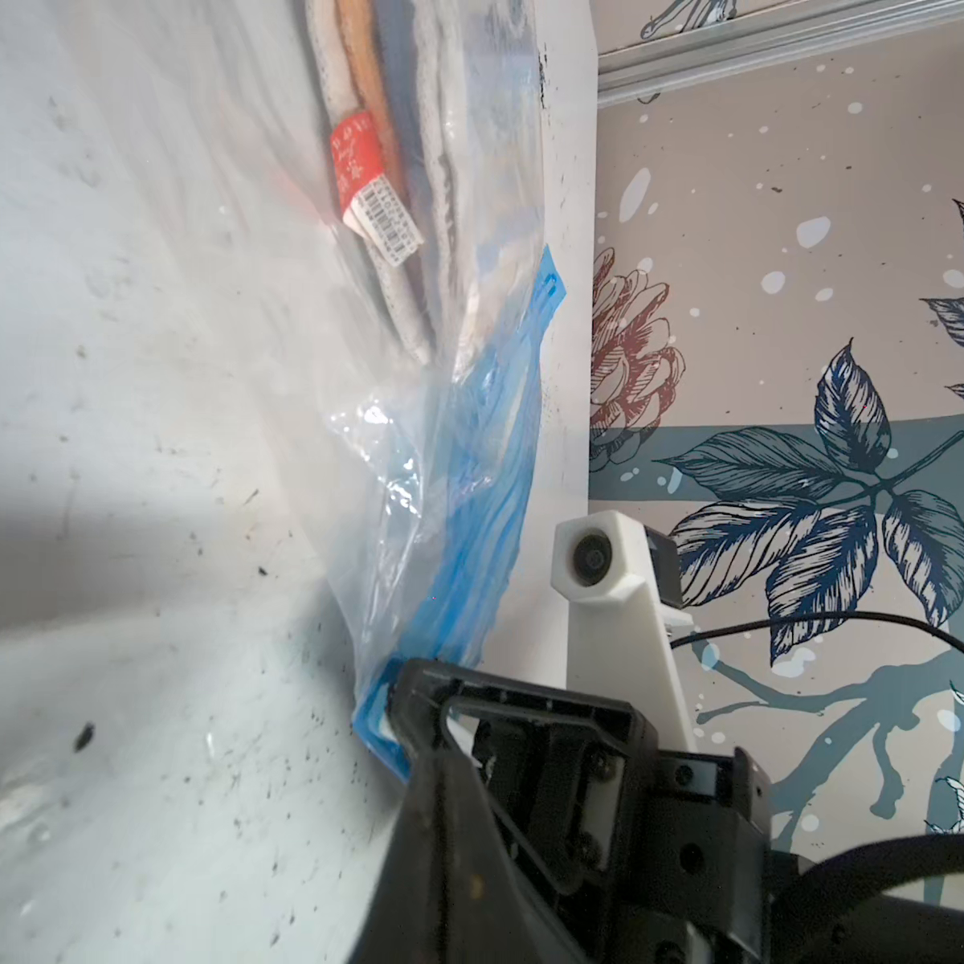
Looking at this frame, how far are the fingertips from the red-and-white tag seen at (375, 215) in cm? Around 13.3cm
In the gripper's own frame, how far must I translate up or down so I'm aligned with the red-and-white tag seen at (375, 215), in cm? Up 7.9cm
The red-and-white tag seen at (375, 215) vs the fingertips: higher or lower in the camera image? Higher
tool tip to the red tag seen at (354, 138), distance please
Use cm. Around 14.6cm
